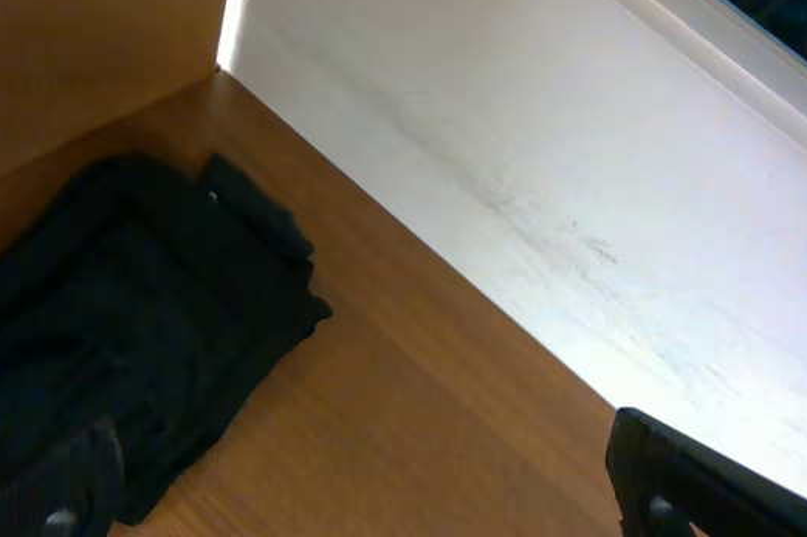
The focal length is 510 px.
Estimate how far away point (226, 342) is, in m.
0.45
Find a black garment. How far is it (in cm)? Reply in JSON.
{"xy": [141, 307], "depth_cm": 42.8}
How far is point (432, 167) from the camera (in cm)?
60.6
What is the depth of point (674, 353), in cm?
56.3
